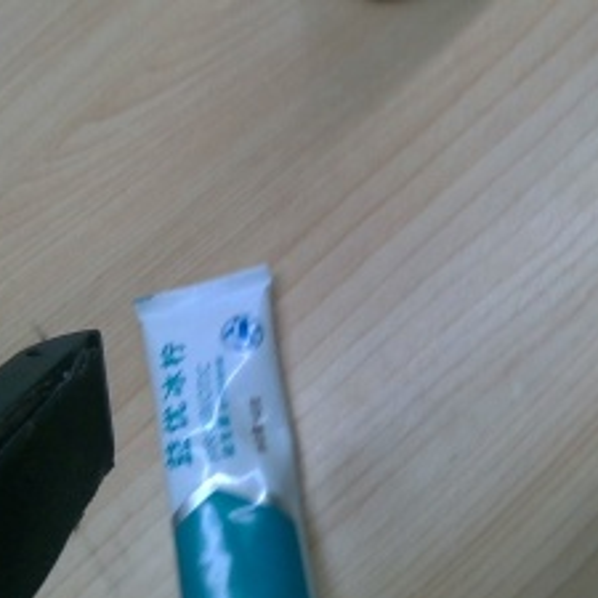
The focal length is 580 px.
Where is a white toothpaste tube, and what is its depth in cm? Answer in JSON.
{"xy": [205, 320], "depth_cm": 17.7}
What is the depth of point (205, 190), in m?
0.206
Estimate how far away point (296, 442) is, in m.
0.174
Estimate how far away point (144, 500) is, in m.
0.181
